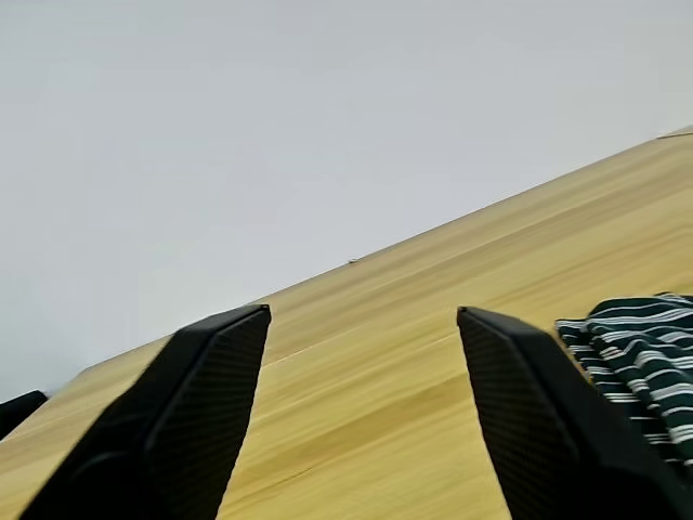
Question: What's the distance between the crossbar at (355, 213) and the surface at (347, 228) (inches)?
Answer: no crossbar in this image

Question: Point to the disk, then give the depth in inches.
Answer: disk not visible

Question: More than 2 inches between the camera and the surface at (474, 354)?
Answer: yes

